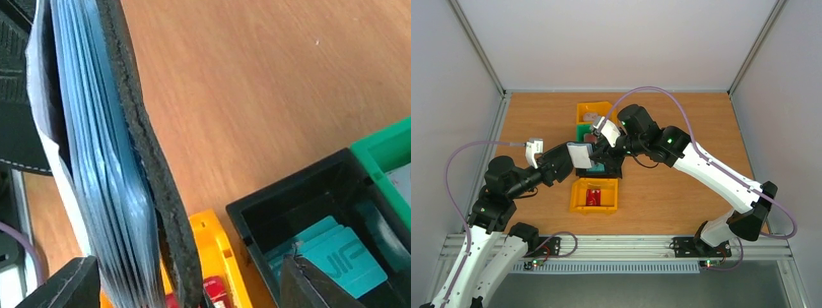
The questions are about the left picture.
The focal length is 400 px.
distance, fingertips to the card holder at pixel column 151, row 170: 0.03 m.
